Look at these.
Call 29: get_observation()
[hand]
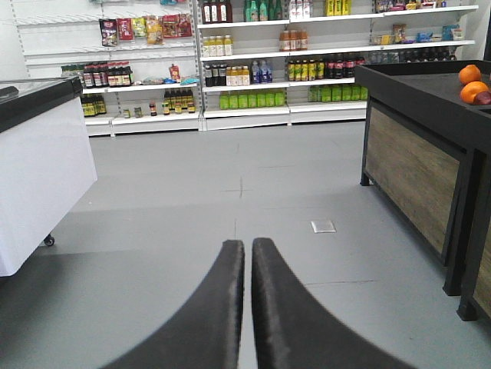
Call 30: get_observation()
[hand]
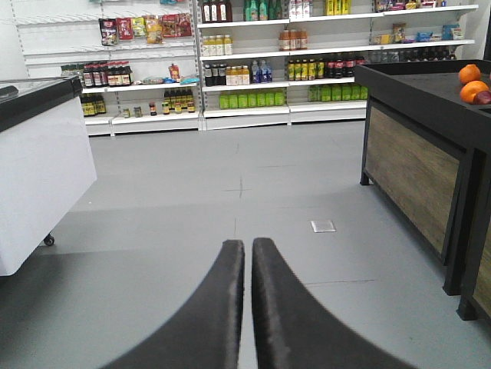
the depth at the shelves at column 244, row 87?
13 feet or so.
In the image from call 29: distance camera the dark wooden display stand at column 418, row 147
Its depth is about 5 feet.
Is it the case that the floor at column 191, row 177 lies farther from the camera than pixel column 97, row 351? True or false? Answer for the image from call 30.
True.
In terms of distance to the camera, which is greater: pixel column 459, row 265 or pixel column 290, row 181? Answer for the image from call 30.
Farther: pixel column 290, row 181
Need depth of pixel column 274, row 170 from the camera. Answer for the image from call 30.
Roughly 9 feet from the viewpoint.
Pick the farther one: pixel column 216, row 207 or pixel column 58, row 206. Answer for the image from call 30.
Pixel column 216, row 207.
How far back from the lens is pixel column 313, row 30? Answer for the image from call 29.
It's 13 feet away.
